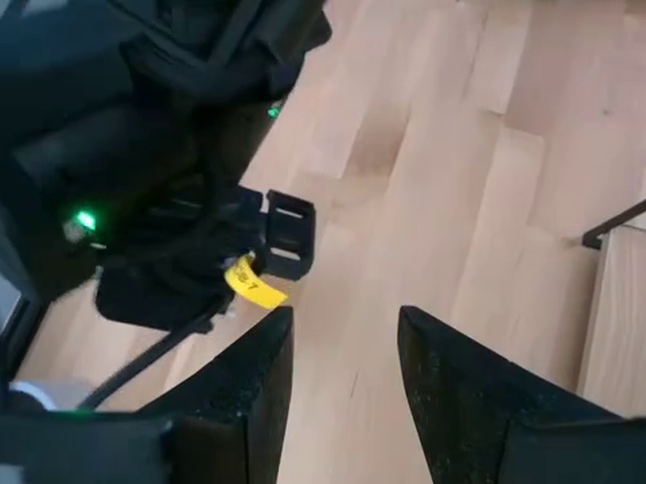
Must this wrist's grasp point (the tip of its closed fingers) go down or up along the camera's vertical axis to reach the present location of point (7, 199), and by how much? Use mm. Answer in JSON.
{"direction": "up", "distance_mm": 32}

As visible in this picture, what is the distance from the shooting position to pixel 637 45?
0.487 metres

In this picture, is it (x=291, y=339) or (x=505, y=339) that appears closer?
(x=291, y=339)

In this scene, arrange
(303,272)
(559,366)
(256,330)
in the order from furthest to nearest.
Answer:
(559,366) → (303,272) → (256,330)

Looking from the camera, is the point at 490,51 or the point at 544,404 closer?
the point at 544,404

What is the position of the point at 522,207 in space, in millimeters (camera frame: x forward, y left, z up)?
(441, -198, 34)

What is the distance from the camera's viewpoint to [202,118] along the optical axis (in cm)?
13.9

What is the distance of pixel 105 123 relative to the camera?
4.75 inches

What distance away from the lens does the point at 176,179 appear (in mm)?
145

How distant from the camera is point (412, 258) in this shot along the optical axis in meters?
0.432

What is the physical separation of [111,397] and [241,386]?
408mm

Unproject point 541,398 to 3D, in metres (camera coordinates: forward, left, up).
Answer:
(0.064, -0.032, -0.023)

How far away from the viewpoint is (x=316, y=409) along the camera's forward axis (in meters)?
0.397

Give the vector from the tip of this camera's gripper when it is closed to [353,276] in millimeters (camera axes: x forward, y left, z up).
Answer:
(320, -24, -13)

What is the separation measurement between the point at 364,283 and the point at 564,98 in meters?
0.293

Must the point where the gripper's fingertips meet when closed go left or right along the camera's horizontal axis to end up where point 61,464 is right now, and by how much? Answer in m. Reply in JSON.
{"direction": "left", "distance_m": 0.027}

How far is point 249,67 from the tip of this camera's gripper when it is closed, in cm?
8.6

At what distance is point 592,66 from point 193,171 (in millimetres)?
501

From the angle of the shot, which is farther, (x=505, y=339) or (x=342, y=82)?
(x=342, y=82)

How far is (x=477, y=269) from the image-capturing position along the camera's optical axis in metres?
0.426

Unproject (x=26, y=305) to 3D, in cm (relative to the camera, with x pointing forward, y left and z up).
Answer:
(41.7, 29.6, -6.4)

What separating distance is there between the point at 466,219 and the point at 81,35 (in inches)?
15.30

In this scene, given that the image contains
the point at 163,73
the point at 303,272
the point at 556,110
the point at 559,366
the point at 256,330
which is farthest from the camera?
the point at 556,110

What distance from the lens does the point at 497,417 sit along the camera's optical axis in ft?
0.204

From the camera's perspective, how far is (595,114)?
1.528ft

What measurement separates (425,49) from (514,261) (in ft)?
0.841

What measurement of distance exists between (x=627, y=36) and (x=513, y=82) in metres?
0.139
